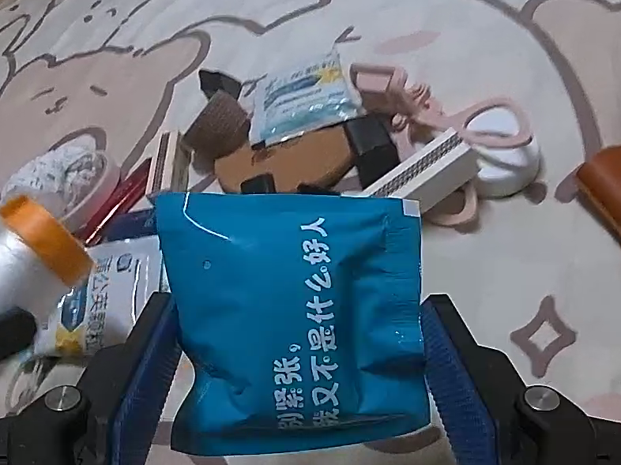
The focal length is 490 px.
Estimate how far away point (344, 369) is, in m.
0.103
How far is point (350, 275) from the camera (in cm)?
10.7
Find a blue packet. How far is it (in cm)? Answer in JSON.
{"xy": [295, 293], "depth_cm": 10.4}
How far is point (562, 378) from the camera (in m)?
0.157
